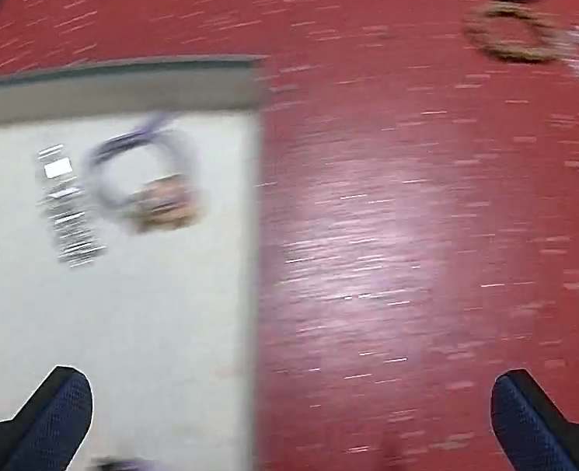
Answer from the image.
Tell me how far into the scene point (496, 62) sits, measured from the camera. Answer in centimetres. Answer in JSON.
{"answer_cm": 25.1}
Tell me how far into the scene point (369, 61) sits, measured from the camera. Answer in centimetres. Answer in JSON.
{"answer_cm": 24.9}
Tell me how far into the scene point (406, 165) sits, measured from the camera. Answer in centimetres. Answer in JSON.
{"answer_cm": 22.7}
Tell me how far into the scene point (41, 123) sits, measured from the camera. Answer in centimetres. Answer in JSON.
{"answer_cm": 23.2}
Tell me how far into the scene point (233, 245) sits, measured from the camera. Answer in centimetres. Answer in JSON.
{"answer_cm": 21.0}
